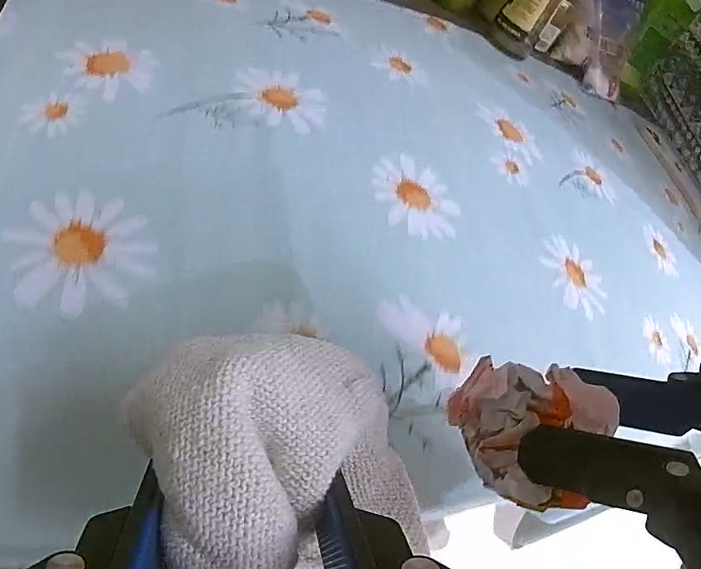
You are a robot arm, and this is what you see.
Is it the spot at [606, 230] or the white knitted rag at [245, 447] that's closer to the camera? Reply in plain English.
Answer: Of the spot at [606, 230] and the white knitted rag at [245, 447], the one in front from the camera's view is the white knitted rag at [245, 447].
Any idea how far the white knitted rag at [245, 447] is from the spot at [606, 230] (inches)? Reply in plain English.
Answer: The actual distance between the white knitted rag at [245, 447] and the spot at [606, 230] is close to 15.3 inches.
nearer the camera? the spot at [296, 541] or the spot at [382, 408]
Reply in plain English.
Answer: The spot at [296, 541] and the spot at [382, 408] differ in depth, and the closer of them is the spot at [296, 541].
